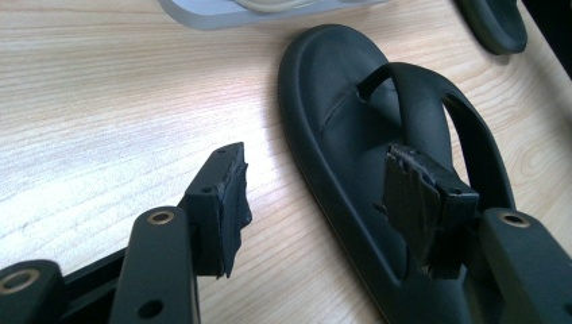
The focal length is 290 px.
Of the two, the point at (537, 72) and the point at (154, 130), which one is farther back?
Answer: the point at (537, 72)
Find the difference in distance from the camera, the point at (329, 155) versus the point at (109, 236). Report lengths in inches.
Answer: 1.7 inches
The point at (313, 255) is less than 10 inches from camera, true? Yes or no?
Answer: yes
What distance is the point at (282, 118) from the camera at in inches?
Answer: 7.1 inches
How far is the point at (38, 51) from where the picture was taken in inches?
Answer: 5.5 inches
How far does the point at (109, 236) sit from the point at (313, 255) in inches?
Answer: 4.1 inches
